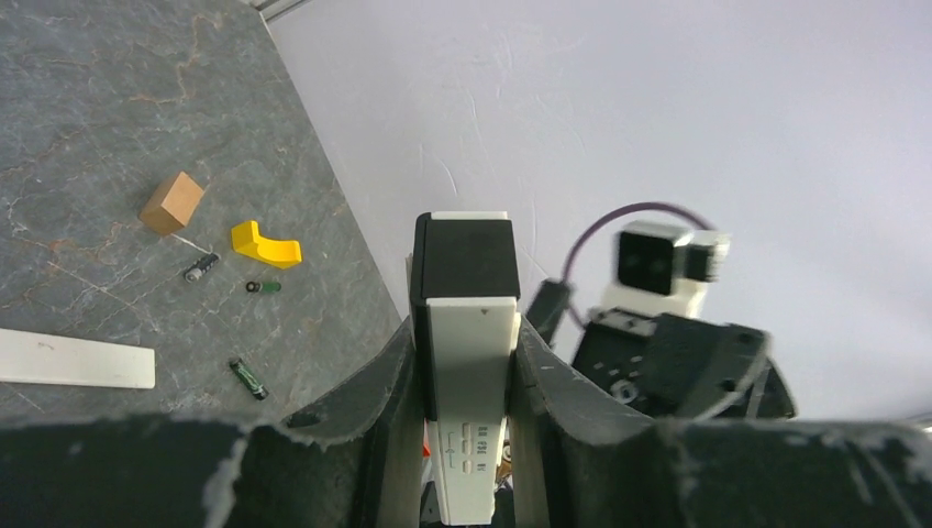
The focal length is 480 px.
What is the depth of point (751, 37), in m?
0.681
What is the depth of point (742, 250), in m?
0.749
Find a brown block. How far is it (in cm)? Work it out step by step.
Location: (166, 213)
Endpoints: (155, 230), (190, 179)
Size in the image = sqrt((190 - 155)^2 + (230 - 179)^2) = 62 px
True size: about 5.1 cm
Depth = focal length * true size / size in the image = 480 * 5.1 / 62 = 39.5 cm
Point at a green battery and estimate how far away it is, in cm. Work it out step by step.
Location: (237, 363)
Endpoints: (233, 360), (264, 398)
Size in the image = sqrt((264 - 233)^2 + (398 - 360)^2) = 49 px
True size: about 4.4 cm
Depth = focal length * true size / size in the image = 480 * 4.4 / 49 = 43.1 cm
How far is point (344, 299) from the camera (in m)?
0.637
